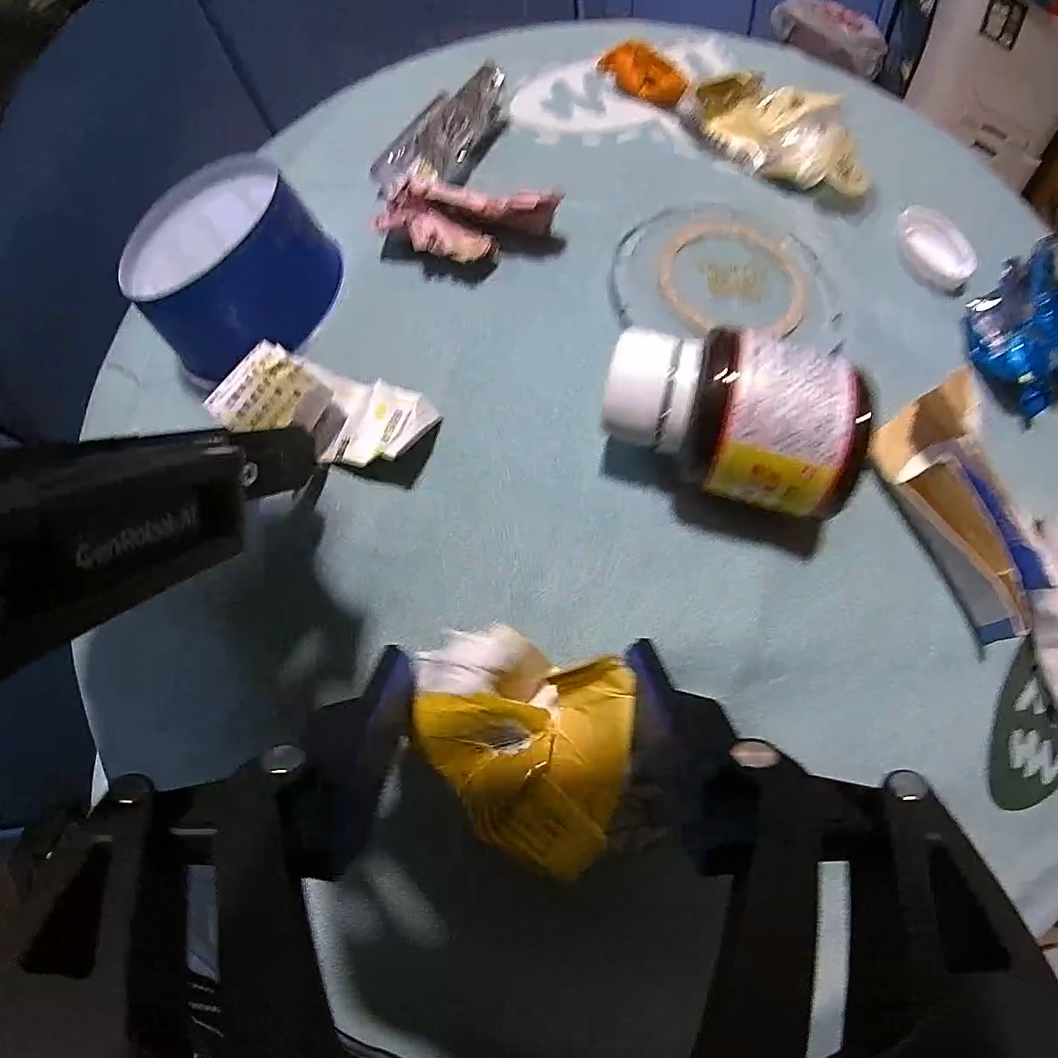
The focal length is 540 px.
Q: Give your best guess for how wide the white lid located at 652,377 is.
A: Approx. 2.1cm
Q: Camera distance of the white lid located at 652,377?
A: Approx. 12.2cm
